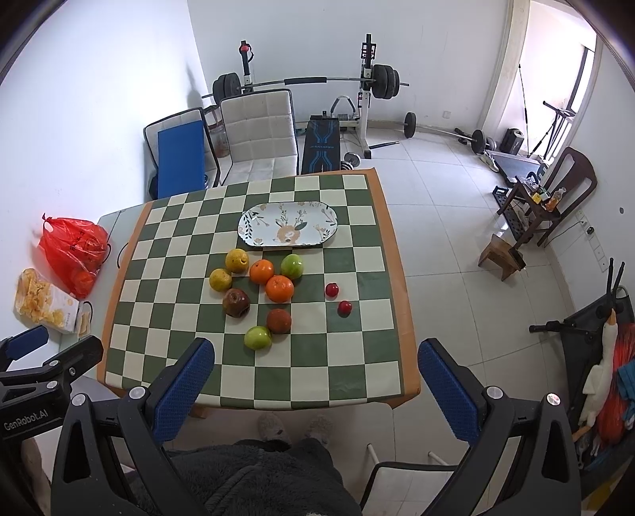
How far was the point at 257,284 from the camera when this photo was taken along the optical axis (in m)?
0.583

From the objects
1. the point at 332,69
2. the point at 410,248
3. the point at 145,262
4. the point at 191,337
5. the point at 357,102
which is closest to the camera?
the point at 191,337

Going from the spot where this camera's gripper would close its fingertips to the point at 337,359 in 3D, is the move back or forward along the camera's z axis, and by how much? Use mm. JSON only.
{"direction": "forward", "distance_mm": 360}

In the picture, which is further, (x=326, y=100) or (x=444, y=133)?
(x=444, y=133)

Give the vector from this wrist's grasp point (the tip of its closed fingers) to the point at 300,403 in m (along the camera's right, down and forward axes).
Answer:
(-0.031, 0.234, 0.315)

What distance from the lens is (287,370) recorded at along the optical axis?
18.94 inches

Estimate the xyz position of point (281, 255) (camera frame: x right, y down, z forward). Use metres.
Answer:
(-0.087, -0.035, 0.623)

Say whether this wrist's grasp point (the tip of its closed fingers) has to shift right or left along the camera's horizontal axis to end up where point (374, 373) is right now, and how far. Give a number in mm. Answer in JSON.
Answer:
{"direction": "right", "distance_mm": 121}

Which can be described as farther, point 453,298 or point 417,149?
point 417,149

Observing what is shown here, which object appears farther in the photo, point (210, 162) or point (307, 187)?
point (210, 162)

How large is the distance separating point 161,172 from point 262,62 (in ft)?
4.611

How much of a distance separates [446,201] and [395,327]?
61.84 inches

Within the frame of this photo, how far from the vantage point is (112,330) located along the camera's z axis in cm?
51.9

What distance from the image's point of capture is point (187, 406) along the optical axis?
0.083m

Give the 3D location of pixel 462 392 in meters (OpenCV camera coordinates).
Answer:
(0.054, 0.045, 0.070)

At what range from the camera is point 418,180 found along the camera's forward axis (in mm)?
1784

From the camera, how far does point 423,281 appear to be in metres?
1.344

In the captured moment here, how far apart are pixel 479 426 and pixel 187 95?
226.5 cm

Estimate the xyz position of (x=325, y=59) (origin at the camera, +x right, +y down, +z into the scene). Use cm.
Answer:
(8.4, -182.3, 154.4)

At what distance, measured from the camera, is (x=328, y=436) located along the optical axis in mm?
915

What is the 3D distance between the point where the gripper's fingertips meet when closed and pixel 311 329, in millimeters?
407

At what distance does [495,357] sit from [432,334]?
1.512 ft

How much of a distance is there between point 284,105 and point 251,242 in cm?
88.5

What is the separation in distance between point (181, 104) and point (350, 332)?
1.980 meters

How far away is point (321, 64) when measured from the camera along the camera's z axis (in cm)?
158.4

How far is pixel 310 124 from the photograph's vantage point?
1877 mm

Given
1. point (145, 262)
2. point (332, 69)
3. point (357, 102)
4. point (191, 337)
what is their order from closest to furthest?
1. point (191, 337)
2. point (145, 262)
3. point (332, 69)
4. point (357, 102)
